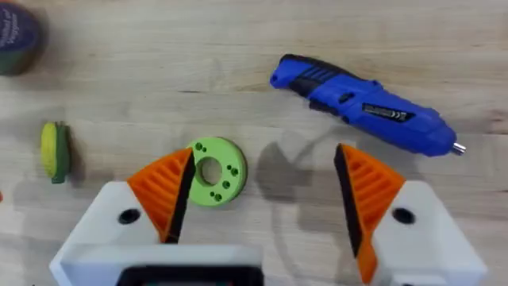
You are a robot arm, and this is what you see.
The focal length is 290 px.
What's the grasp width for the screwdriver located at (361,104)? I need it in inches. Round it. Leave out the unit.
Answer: 2
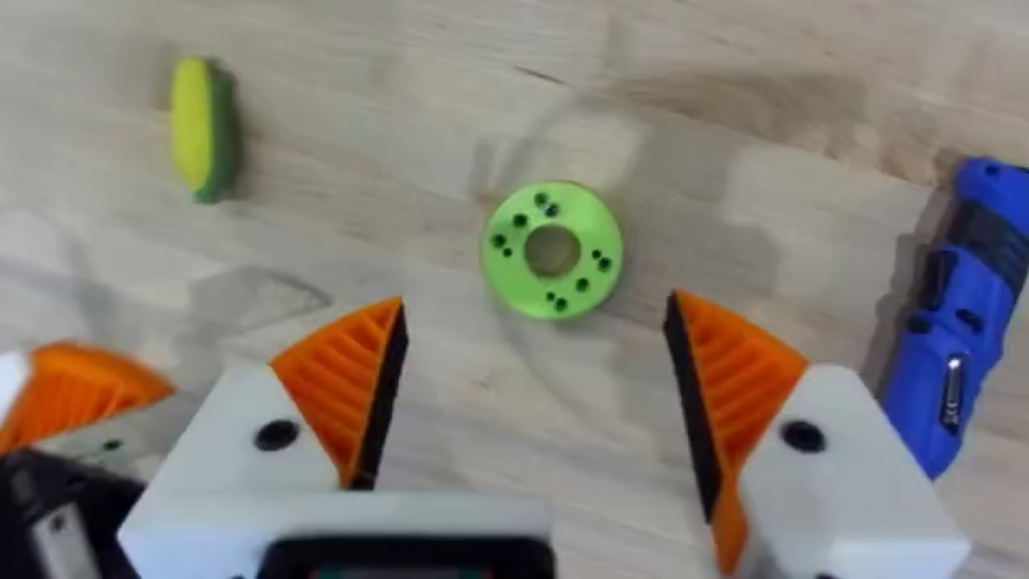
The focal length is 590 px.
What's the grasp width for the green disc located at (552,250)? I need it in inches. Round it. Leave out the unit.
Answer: 4
